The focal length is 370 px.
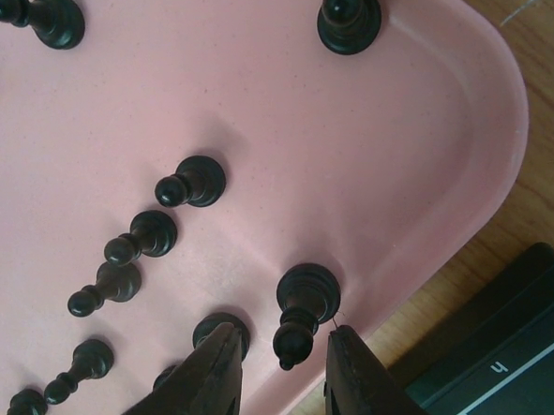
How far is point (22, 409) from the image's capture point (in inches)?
6.03

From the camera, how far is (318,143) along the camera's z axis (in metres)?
0.104

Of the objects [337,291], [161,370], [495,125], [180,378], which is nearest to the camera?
[180,378]

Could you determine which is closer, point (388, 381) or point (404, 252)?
point (388, 381)

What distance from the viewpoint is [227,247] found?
4.67 inches

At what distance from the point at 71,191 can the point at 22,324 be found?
67 mm

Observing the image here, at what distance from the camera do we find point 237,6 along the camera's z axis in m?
0.100

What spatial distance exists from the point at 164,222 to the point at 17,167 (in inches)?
2.41

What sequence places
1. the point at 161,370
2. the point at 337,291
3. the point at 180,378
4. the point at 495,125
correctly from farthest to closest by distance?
the point at 161,370
the point at 337,291
the point at 495,125
the point at 180,378

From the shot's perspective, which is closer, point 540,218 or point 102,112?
point 540,218

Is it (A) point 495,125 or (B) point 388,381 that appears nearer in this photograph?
(B) point 388,381

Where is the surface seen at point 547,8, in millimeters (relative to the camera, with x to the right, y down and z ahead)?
(64, -47, 86)

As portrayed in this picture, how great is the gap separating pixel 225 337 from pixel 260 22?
8.1cm

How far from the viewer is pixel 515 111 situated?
0.082 metres

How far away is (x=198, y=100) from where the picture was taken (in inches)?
4.30

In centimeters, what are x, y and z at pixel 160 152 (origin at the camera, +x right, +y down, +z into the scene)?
(-3.7, -1.7, 11.6)

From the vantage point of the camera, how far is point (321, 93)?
10.0 cm

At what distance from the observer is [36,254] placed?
5.49 inches

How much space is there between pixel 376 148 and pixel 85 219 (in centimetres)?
10.1

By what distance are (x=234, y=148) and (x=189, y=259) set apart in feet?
0.135

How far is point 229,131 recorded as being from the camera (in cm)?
10.9

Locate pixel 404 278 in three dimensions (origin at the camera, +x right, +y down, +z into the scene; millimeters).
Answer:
(36, 20, 101)

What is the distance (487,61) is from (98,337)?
0.156 meters
